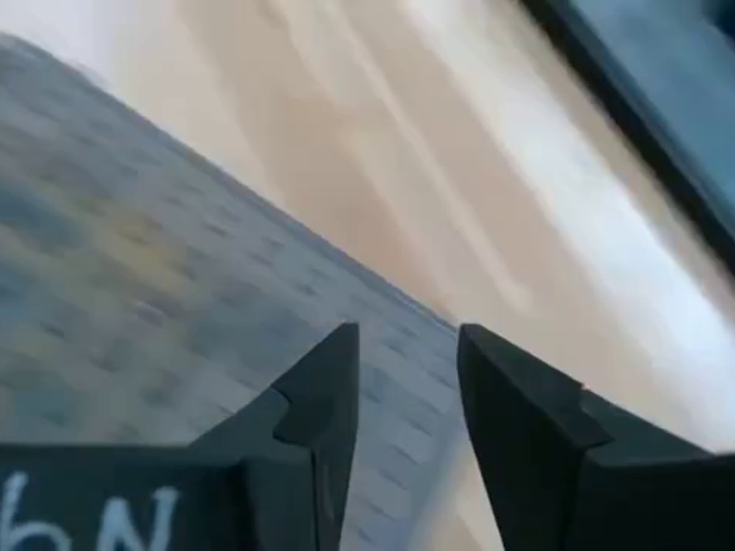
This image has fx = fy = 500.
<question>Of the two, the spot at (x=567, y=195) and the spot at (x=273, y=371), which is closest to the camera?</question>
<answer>the spot at (x=273, y=371)</answer>
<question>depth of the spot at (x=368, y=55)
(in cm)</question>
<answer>roughly 31.2cm</answer>
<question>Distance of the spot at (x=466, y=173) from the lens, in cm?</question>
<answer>roughly 29.3cm</answer>
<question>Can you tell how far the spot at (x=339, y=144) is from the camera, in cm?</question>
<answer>roughly 27.3cm</answer>
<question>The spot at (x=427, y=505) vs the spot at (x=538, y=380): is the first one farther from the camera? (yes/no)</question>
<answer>yes</answer>
